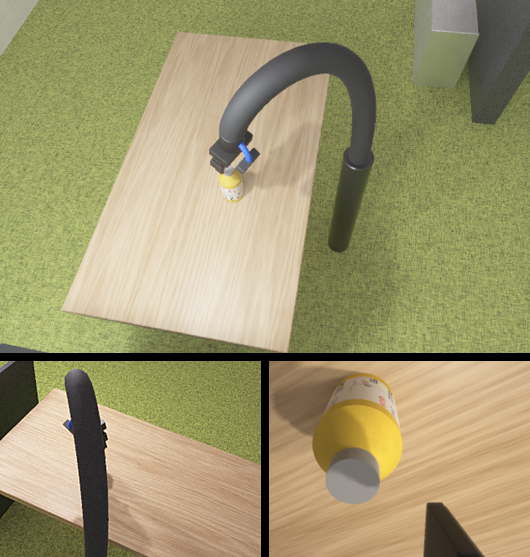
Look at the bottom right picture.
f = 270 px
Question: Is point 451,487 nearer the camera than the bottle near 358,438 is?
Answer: no

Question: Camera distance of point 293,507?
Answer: 319mm

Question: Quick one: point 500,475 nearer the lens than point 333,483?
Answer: no

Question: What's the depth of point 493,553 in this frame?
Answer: 377mm

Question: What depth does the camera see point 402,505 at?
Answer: 328mm

